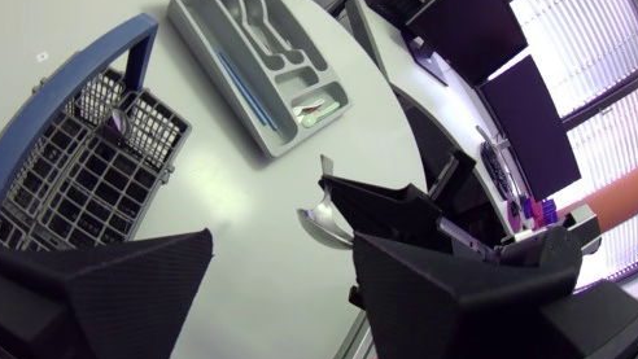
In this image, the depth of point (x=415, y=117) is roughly 216cm.
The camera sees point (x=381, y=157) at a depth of 68cm.
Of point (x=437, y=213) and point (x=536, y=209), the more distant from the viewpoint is point (x=536, y=209).
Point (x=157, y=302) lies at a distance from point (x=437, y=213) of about 20cm.
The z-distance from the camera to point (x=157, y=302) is 7cm.
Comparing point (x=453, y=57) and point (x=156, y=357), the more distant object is point (x=453, y=57).
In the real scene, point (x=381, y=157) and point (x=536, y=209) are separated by 172cm, point to point.
